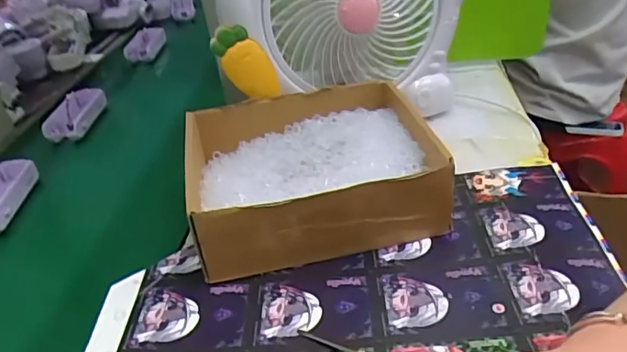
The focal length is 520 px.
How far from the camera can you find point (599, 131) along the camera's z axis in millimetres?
1025

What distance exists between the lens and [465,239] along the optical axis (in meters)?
0.423

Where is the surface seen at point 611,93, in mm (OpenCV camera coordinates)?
(569, -157, 985)

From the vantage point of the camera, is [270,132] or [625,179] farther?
[625,179]

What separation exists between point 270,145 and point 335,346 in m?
0.228

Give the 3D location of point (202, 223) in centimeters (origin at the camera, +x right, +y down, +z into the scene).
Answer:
(-8.2, 3.5, 37.8)

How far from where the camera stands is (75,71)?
0.814m

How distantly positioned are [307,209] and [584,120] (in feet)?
2.736

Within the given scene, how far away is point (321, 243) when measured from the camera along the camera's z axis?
413 mm

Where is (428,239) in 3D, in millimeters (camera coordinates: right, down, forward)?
(96, 53, 429)

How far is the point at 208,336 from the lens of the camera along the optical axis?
14.60 inches

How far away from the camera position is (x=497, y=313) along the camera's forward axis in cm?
36.2

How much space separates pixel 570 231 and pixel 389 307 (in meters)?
0.166

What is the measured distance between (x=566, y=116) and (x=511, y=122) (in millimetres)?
526

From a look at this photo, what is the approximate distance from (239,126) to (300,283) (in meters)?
0.190

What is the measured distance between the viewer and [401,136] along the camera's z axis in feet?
1.560

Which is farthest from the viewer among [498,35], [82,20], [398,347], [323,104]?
[82,20]

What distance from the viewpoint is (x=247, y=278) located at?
1.353 ft

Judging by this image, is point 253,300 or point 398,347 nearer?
point 398,347

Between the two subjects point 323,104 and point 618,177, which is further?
point 618,177

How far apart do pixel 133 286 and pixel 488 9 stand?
21.48 inches

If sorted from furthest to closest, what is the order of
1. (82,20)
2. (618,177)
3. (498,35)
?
1. (618,177)
2. (82,20)
3. (498,35)

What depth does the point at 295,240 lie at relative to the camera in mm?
404
